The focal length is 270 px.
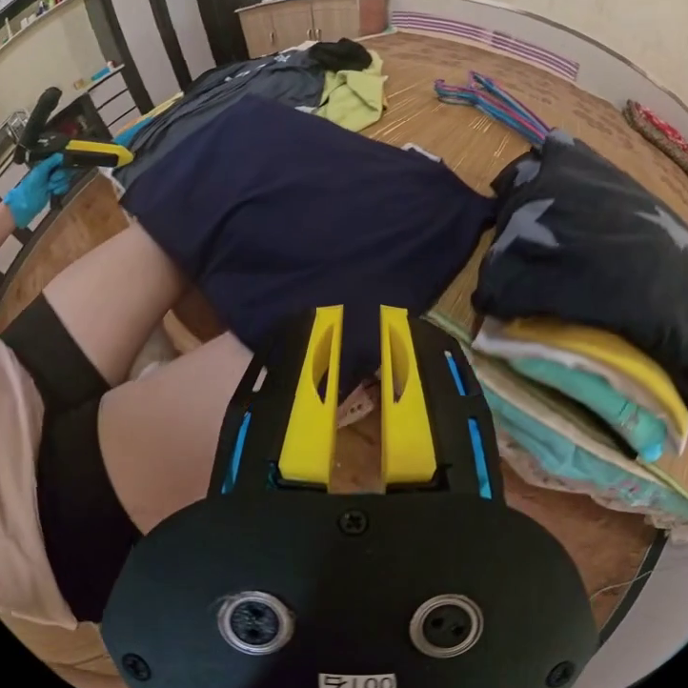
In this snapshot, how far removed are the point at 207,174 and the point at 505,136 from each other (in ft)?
2.032

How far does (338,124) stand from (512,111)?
42.7cm

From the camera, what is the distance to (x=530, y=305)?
0.504ft

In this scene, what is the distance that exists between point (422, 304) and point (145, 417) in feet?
0.947

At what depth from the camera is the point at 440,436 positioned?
0.068 metres

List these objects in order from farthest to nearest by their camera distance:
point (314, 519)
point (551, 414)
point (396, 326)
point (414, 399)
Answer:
1. point (551, 414)
2. point (396, 326)
3. point (414, 399)
4. point (314, 519)

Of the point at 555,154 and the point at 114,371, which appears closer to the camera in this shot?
the point at 555,154

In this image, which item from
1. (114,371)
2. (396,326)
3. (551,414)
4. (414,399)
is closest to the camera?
(414,399)

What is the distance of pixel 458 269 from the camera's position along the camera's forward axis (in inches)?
11.53

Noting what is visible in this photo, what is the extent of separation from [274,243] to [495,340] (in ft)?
0.818

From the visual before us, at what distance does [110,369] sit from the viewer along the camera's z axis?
284 millimetres

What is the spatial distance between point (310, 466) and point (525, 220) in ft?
0.730

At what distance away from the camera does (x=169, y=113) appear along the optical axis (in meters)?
0.449

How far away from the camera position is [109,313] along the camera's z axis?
0.273 meters

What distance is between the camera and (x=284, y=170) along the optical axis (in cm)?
31.5

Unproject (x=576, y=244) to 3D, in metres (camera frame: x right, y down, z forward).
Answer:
(0.166, -0.065, 0.137)

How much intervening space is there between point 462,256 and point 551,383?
0.585 feet

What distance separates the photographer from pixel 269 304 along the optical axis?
266 mm

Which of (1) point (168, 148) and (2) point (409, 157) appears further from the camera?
(1) point (168, 148)

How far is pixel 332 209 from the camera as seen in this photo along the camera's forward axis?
29.6 centimetres

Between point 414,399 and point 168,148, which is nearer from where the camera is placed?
point 414,399

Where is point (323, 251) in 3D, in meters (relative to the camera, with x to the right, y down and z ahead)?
(-0.023, -0.101, 0.280)

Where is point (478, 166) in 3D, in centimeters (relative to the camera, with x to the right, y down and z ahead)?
(24.1, -30.8, 36.9)
